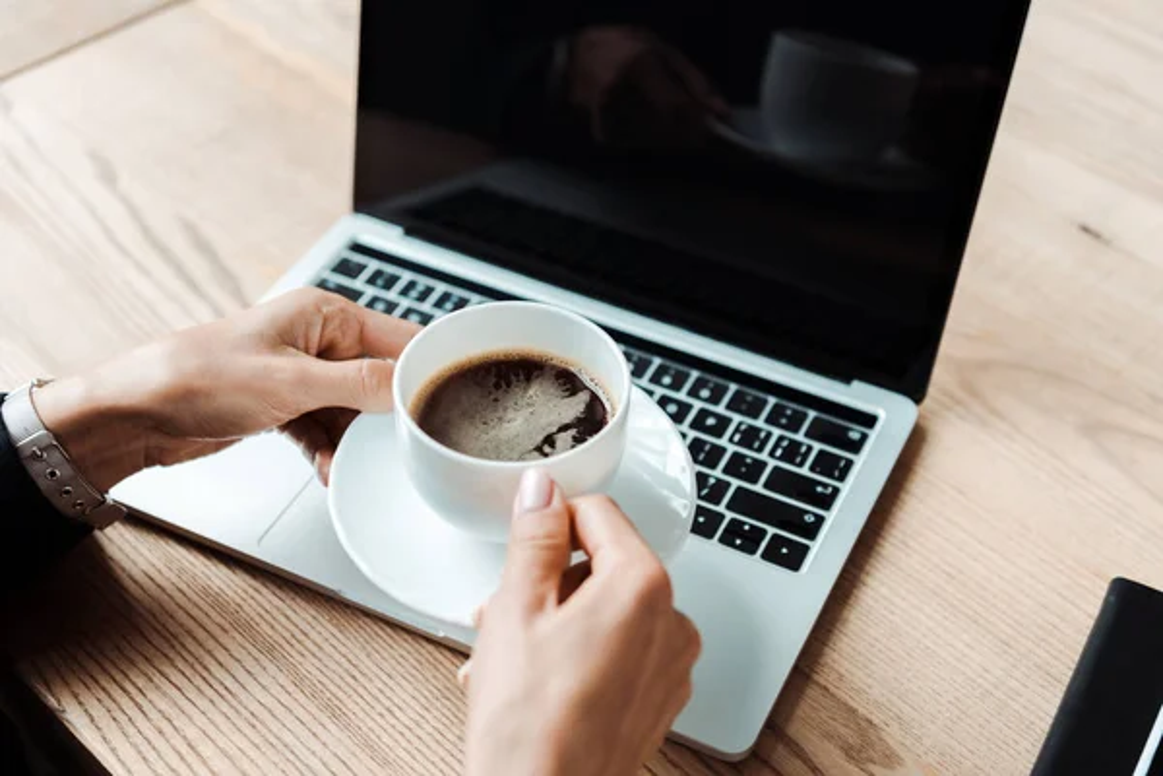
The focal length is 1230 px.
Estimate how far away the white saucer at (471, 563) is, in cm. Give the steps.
Endpoints: (331, 524), (695, 487)
True size ≈ 19.7 cm
Size in the image = √((695 - 331)² + (524 - 487)²) = 366 px
Distance from the camera = focal length × true size / size in the image = 1230 × 19.7 / 366 = 66.2 cm
